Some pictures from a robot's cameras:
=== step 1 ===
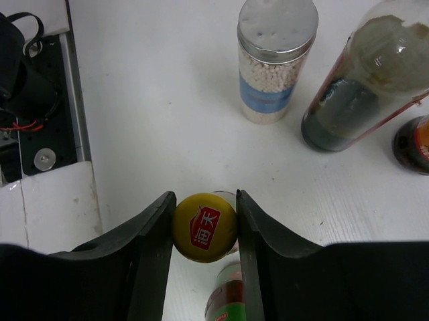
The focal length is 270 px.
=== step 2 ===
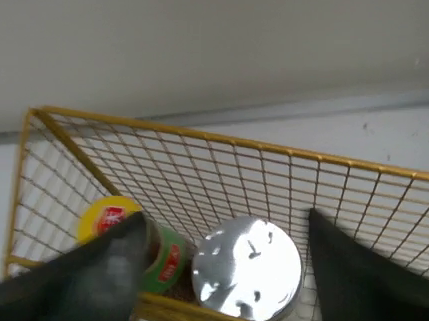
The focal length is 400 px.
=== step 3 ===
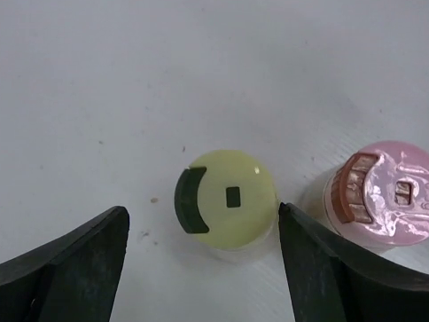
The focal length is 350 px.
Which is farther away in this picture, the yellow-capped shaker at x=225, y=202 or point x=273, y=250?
point x=273, y=250

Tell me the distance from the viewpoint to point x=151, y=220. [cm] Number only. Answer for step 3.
27.3

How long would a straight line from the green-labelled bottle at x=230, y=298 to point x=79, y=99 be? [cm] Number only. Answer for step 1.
31.7

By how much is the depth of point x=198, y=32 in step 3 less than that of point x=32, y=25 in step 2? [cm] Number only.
8.7

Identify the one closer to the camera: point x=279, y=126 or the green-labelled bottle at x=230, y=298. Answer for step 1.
green-labelled bottle at x=230, y=298

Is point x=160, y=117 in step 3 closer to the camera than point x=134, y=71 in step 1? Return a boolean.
true

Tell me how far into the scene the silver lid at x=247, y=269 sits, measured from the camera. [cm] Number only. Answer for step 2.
19.9

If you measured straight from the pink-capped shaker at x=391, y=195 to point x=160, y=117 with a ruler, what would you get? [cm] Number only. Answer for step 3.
19.6

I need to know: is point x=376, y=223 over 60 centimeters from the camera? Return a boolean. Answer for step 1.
false

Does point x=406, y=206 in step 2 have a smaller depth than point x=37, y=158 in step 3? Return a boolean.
false

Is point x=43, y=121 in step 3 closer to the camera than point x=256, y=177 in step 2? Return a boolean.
true

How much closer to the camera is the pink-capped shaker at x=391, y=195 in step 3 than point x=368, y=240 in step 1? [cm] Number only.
13.8

